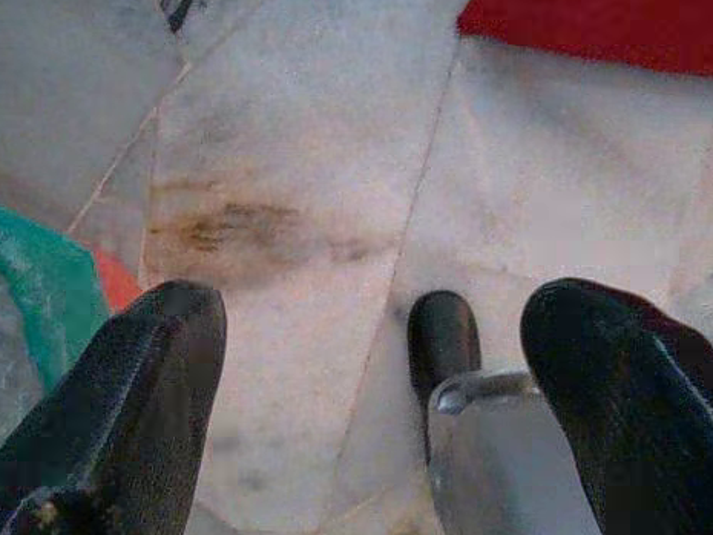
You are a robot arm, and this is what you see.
### Quick sanity check: point <129, 48> more than 26 centimetres out from the camera?
yes

### Quick sanity check: point <546, 288> more than 20 centimetres out from the camera?
no

### Quick sanity check: point <640, 124> more than 30 centimetres out from the camera?
yes

### Quick sanity check: point <672, 497> more than 3 centimetres out from the camera?
yes

### Quick sanity check: point <313, 219> more than 100 centimetres out from the camera?
no

### Quick sanity check: point <672, 16> more than 110 centimetres out from the camera?
no

### What's the depth to point <457, 232>? A rough figure will do.
approx. 63 centimetres

### How far would I have to move to get from point <457, 232> to point <546, 288> in a straight line? A rough figure will do.
approx. 53 centimetres

